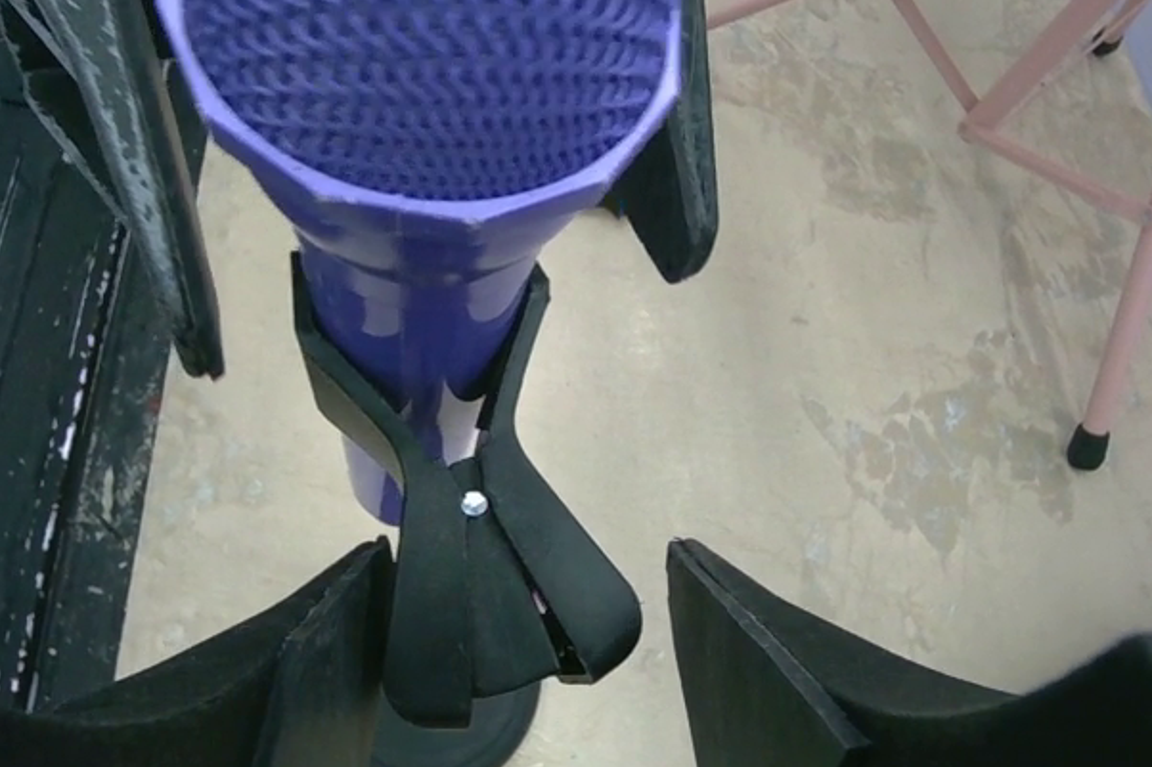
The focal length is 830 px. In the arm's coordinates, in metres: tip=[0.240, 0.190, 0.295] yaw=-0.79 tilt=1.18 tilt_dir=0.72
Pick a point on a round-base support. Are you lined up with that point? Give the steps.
Round-base support: at (429, 764)
Where the gripper would land if it went straight down: (529, 562)
Error right in the image ≈ -0.005 m
Error up in the image ≈ -0.037 m
Image right, in the arm's axes = (cos(yaw), sin(yaw)) = (cos(-0.79), sin(-0.79)) = (0.704, -0.710)
Image up, in the arm's axes = (-sin(yaw), cos(yaw)) = (0.710, 0.704)
Move = error right * image right + error up * image up = -0.005 * (0.704, -0.710) + (-0.037) * (0.710, 0.704) = (-0.030, -0.022) m
Goal = tip + move = (0.240, 0.190) + (-0.030, -0.022) = (0.210, 0.168) m
Distance to move = sqrt((-0.030)^2 + (-0.022)^2) = 0.037 m
Lined up (within 0.02 m)? 0.037 >= 0.02, so no
